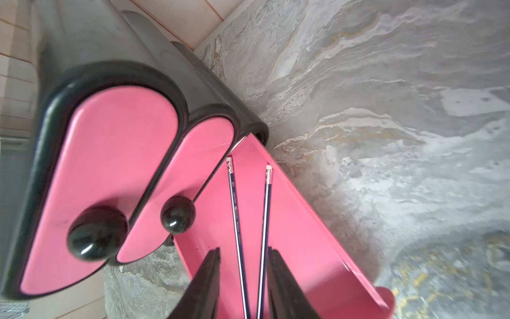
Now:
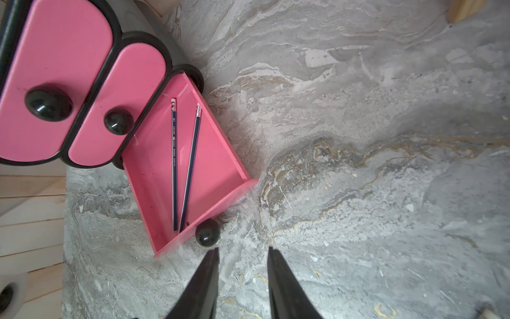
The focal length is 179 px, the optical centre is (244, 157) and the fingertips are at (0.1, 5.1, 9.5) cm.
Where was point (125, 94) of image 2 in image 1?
[184, 179]
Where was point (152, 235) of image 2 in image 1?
out of view
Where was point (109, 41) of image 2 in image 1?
[173, 130]
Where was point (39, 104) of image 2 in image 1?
[87, 243]
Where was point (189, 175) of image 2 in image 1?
[264, 260]
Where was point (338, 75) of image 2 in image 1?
out of view
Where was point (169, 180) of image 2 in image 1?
[233, 261]
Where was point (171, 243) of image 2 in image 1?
out of view
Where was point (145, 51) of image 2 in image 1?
[213, 127]
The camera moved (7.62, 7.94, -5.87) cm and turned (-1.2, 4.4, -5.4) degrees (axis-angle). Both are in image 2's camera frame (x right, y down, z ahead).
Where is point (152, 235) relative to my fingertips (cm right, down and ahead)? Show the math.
Match in image 1: out of view, so can't triangulate
Depth ≈ 25.1 cm
Right of the camera ≈ -12.9 cm
Down from the camera ≈ 10.3 cm
From the fingertips = (right, down, depth) - fingertips = (-12.9, 10.3, 25.1) - (0.1, 5.1, 9.5) = (-13.0, 5.2, 15.6) cm
Between the fingers? no
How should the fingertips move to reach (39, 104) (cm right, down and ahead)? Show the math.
Match in image 1: (87, 243)
Lens distortion: small
With the camera's turn undone = (87, 243) rotated by (1.2, -4.4, 5.4) degrees = (55, 228)
Shift in y = 228 - 104 = 124 px
Pixels from centre = 228 - 157 = 71 px
Depth = (focal length × move down - pixels from centre × move ahead) / shift = (179 × 7.94 - 71 × (-5.87)) / 124 = (1421.26 - (-416.77)) / 124 = 1838.03 / 124 = 14.8 cm
Right of the camera ≈ -17.1 cm
Down from the camera ≈ -4.1 cm
From the fingertips = (right, down, depth) - fingertips = (-17.1, -4.1, 14.8) - (0.1, 5.1, 9.5) = (-17.2, -9.2, 5.3) cm
Between the fingers? no
